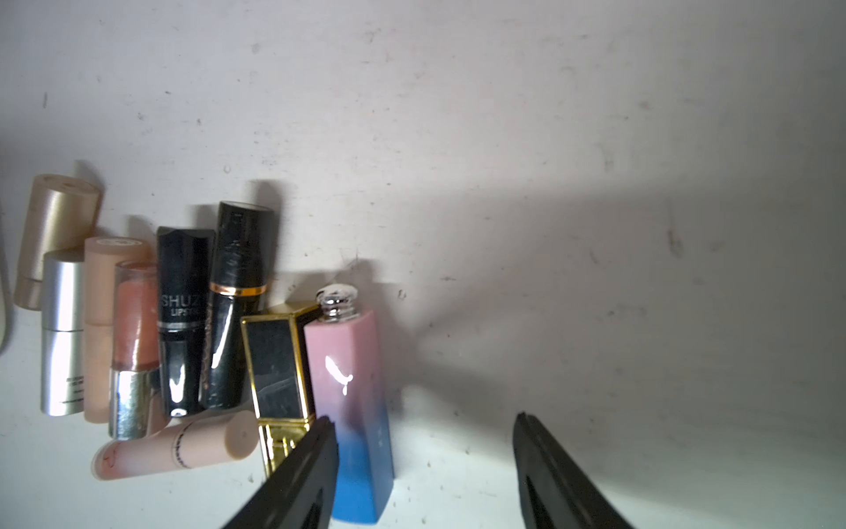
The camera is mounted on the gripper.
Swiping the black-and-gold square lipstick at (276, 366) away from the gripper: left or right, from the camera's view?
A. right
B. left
B
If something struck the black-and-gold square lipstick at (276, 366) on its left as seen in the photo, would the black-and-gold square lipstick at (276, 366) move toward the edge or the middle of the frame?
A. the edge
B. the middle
B
